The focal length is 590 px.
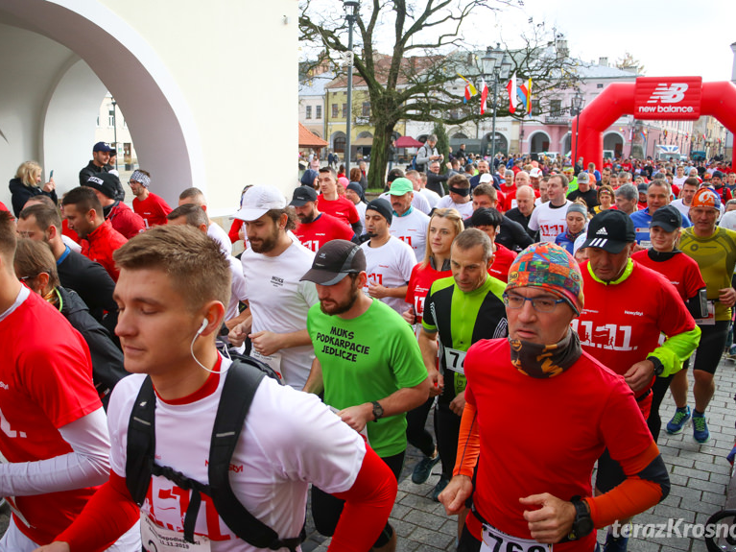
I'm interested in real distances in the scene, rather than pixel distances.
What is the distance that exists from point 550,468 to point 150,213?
26.3 feet

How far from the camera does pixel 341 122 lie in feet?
255

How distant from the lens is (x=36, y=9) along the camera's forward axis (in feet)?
29.2

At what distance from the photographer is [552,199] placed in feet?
27.5

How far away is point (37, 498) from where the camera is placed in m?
2.48

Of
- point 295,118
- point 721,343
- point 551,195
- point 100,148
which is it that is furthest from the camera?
point 295,118

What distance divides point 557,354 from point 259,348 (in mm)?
2245

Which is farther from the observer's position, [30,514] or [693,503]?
[693,503]

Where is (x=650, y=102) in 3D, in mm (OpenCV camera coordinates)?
(11165, -6876, 23277)

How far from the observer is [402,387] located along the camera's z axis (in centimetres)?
345

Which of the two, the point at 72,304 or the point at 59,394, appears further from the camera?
the point at 72,304

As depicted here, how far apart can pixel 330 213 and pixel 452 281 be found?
526 centimetres

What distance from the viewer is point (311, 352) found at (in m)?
4.33

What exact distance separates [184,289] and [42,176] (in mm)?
14928

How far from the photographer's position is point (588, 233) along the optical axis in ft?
12.6

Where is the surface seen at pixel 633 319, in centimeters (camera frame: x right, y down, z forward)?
(168, 27, 372)

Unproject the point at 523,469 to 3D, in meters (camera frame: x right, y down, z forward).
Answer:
(0.61, 0.76, 2.31)

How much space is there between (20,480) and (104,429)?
0.34 meters

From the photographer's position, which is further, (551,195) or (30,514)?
(551,195)

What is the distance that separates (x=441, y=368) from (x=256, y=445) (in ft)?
8.61

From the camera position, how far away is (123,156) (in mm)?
59275

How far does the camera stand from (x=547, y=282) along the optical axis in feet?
7.38

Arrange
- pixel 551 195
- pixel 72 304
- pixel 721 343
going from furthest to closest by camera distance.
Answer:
1. pixel 551 195
2. pixel 721 343
3. pixel 72 304
